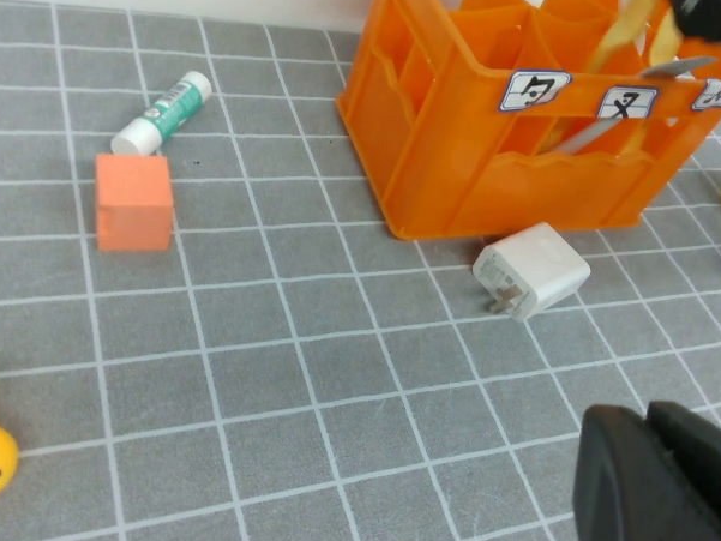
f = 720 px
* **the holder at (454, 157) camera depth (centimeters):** 38.0
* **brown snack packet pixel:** Not in the image
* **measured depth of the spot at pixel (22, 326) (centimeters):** 32.8
